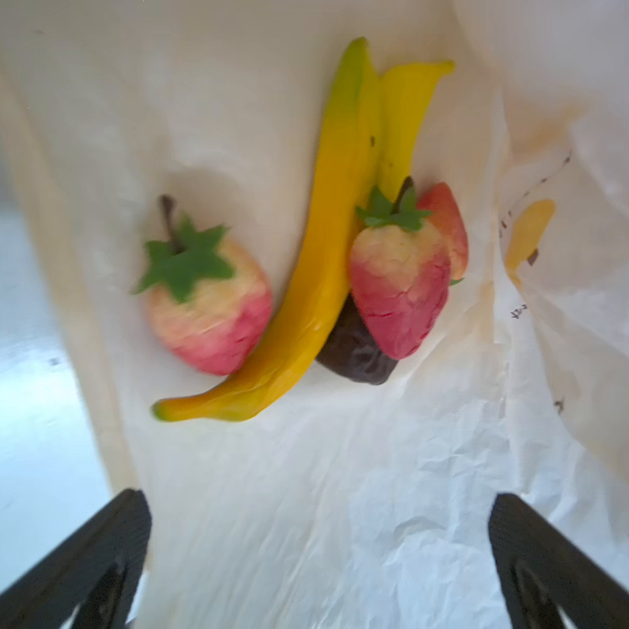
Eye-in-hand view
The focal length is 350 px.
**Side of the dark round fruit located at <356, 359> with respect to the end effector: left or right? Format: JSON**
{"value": "right"}

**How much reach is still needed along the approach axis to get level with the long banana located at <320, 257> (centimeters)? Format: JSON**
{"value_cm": 12.3}

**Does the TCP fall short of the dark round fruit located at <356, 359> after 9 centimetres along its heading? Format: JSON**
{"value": true}

